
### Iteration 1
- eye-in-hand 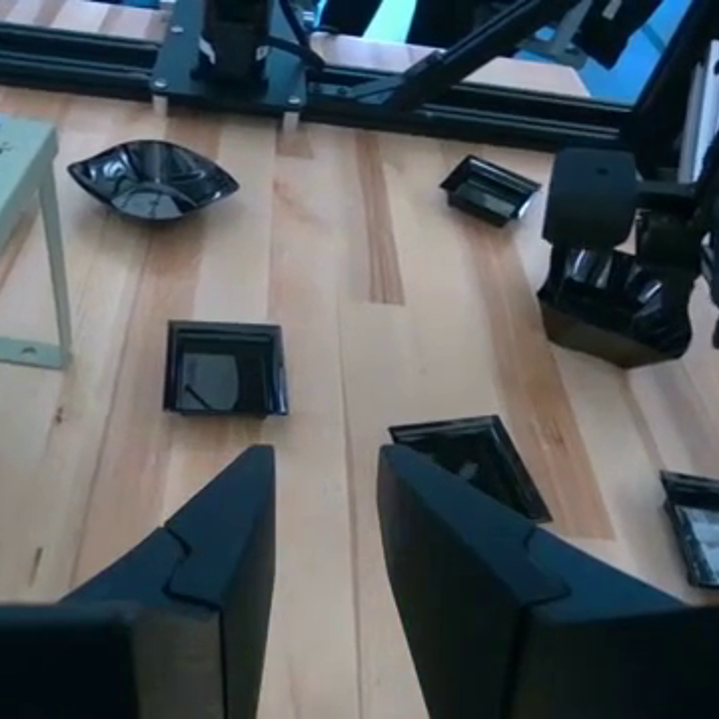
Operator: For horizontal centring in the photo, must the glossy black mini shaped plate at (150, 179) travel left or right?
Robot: Right

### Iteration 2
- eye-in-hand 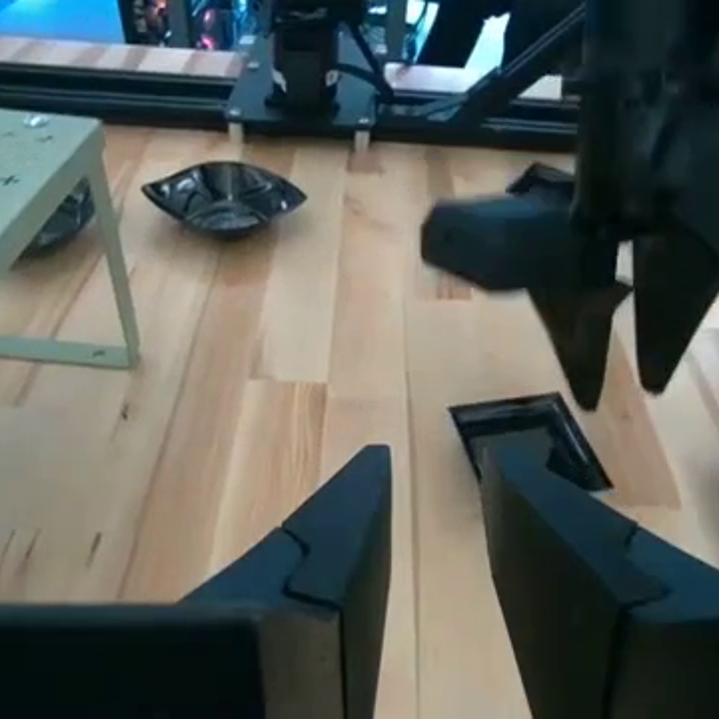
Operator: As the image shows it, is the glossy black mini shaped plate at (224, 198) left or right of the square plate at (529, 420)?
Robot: Left
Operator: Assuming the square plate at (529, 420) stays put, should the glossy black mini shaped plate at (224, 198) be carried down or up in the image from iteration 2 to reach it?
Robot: Down
